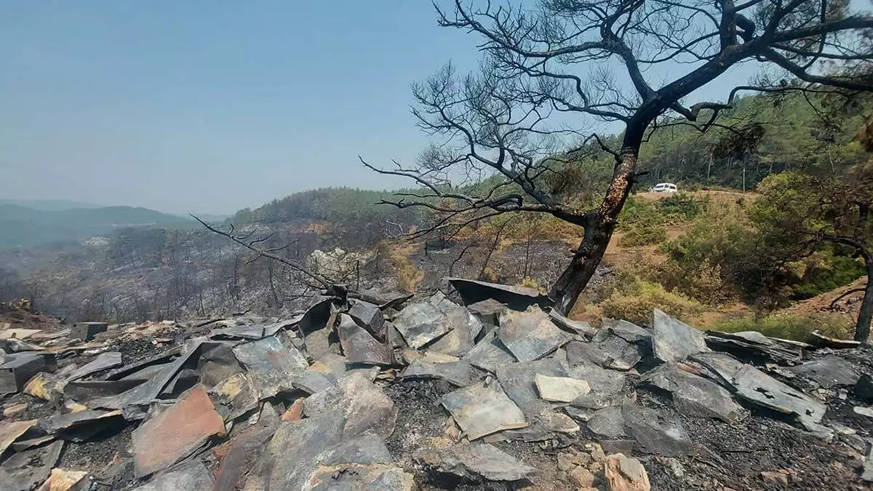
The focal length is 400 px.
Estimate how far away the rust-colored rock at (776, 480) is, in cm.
208.4
